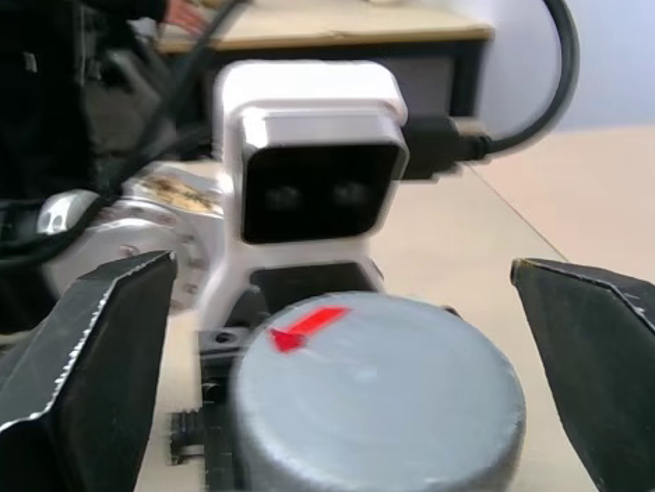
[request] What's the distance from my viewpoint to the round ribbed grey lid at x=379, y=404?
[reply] The round ribbed grey lid at x=379, y=404 sits about 0.088 metres away.
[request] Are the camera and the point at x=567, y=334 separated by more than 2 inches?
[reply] yes
